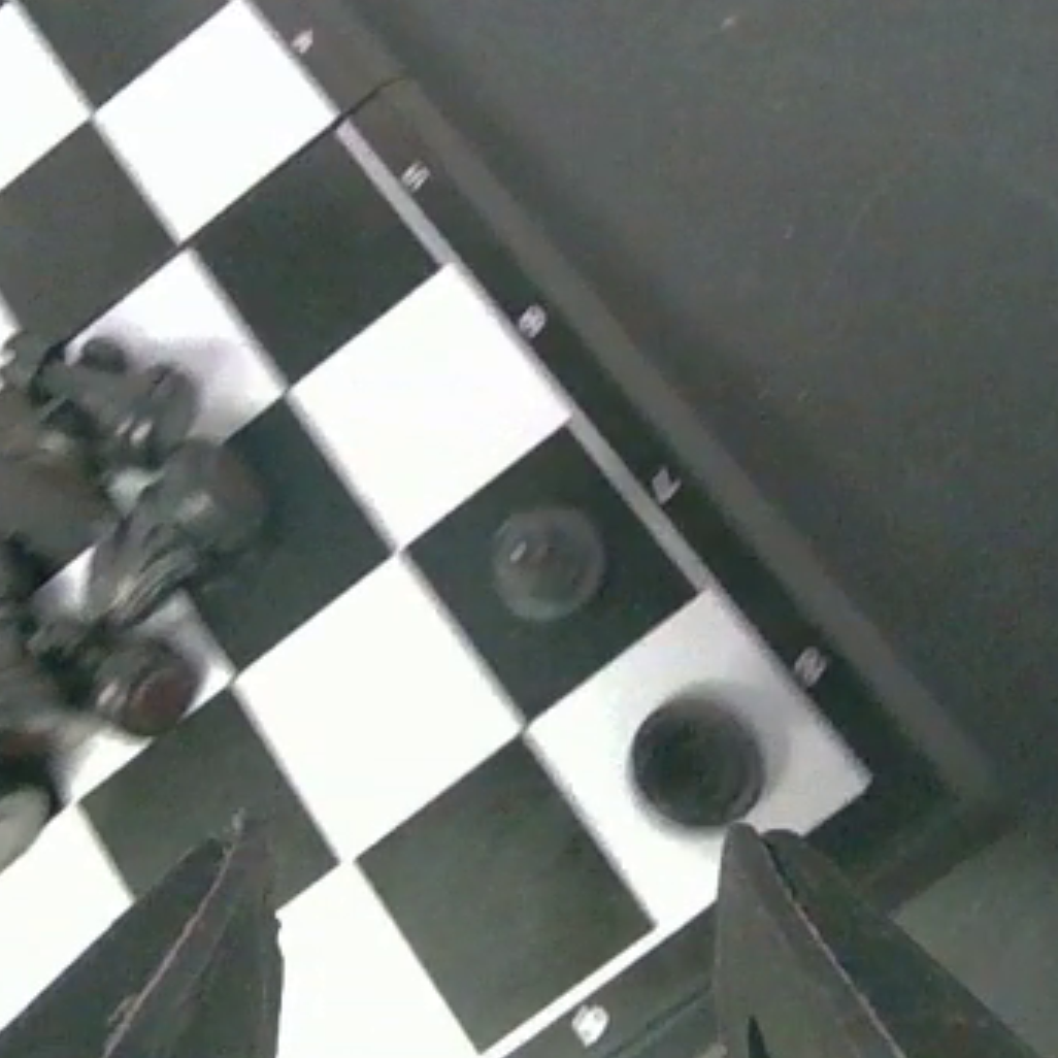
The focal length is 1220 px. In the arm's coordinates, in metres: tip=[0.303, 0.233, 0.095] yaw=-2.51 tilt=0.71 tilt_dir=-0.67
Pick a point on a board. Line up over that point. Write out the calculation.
Board: pixel (125, 134)
Spot straight below the gripper: (613, 838)
Offset right in the picture: about -0.079 m
Offset up in the picture: about 0.114 m
Picture right, in the arm's axes = (cos(yaw), sin(yaw)) = (cos(-2.51), sin(-2.51)) = (-0.807, -0.590)
Picture up, in the arm's axes = (-sin(yaw), cos(yaw)) = (0.590, -0.807)
Move = offset right * picture right + offset up * picture up = -0.079 * (-0.807, -0.590) + 0.114 * (0.590, -0.807) = (0.131, -0.045) m
Goal = tip + move = (0.303, 0.233) + (0.131, -0.045) = (0.434, 0.188) m
Distance to move = sqrt(0.131^2 + (-0.045)^2) = 0.139 m
Lined up before the move (within 0.02 m)? 0.139 >= 0.02, so no
